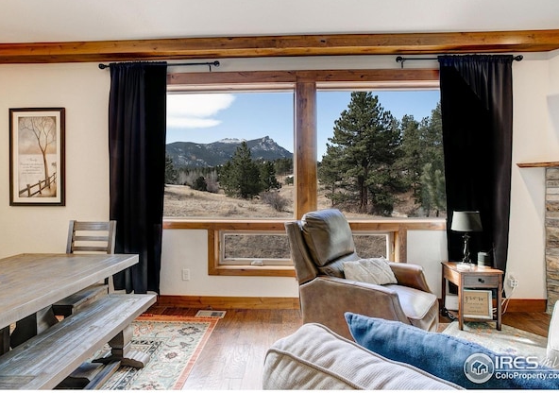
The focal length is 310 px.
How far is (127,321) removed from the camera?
76.3 inches

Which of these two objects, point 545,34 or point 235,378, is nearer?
point 235,378

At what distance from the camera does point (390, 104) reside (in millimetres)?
3386

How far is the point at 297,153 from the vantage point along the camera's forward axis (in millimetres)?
3295

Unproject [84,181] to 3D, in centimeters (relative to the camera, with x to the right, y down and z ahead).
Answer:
(-215, -16, 336)

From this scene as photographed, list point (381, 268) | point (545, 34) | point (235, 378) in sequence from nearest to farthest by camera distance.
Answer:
point (235, 378) < point (381, 268) < point (545, 34)

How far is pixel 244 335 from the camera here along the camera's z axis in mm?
2620

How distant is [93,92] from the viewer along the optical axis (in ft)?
11.0

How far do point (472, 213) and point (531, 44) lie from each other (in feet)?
5.80

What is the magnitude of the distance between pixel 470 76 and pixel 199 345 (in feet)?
11.8

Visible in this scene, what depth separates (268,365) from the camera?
670 millimetres

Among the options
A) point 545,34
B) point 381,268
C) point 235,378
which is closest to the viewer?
point 235,378

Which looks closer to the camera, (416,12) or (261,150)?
(416,12)

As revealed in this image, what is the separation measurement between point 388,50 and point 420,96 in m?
0.65

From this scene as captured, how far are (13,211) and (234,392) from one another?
13.5 feet

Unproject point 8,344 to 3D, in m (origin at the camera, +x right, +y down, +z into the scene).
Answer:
(-1.78, 0.97, 1.98)

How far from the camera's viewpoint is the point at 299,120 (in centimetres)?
328

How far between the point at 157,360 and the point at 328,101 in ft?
9.58

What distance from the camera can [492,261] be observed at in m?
3.06

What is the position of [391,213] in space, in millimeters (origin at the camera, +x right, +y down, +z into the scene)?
(1245, 184, 3405)

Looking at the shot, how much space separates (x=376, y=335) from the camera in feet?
2.43

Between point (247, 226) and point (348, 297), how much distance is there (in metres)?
1.51
